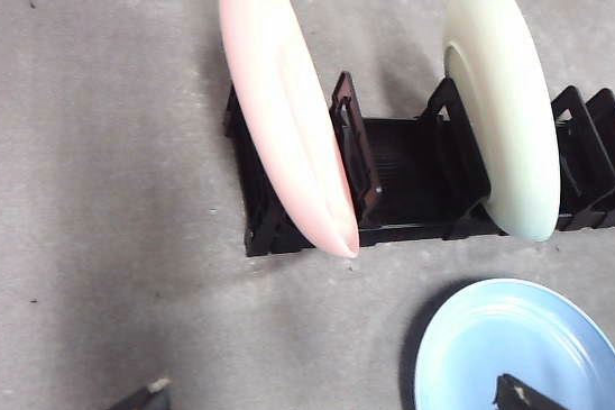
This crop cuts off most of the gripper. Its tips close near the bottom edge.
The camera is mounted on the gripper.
to reach the pale green plate seen at (505,112) do the jaws go right? (yes/no)
Answer: Yes.
Under 10 in from my fingertips to the pink plate seen at (286,125)? (yes/no)
Answer: Yes.
How far away does the pale green plate seen at (505,112) sit from the point where this was shot (inches)? Tell me briefly.
Answer: Somewhere near 12.1 in.
Gripper-frame vertical error to the pale green plate seen at (505,112) (inches)? Tell me briefly.
Answer: A correction of 2.0 in up.
